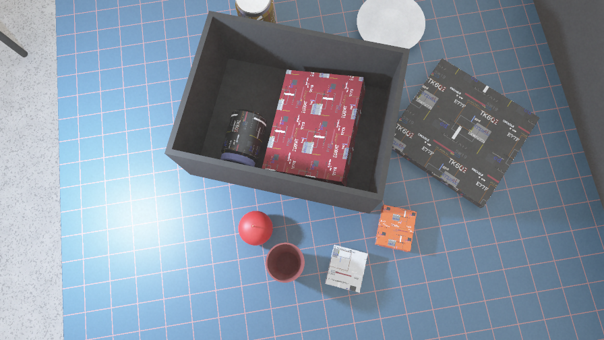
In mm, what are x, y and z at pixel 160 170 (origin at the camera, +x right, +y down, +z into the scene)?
(-315, 1, 924)

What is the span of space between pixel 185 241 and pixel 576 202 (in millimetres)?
840

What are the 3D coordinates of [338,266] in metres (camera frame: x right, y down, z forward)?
(0.074, 0.194, 0.842)

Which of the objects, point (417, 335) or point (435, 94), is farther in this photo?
point (435, 94)

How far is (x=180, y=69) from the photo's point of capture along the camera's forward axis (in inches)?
38.61

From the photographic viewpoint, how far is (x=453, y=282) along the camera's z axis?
33.76 inches

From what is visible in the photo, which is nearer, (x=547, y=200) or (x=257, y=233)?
(x=257, y=233)

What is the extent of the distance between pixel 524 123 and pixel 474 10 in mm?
306

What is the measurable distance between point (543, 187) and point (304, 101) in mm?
549

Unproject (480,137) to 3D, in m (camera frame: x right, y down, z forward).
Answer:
(0.390, -0.070, 0.907)

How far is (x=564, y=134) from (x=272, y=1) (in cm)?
70.6

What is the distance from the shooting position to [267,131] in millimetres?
938

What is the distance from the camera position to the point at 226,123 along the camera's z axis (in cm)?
94.4

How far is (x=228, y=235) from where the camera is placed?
0.888 m

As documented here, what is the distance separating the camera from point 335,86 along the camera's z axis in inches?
34.33

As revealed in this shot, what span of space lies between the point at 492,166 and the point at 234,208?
0.561m

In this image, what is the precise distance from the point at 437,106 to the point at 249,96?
426 mm

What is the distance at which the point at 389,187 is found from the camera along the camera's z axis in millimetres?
906

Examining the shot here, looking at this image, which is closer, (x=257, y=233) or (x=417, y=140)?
(x=257, y=233)

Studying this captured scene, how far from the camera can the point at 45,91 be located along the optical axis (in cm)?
168.4

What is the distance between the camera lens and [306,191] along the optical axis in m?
0.810
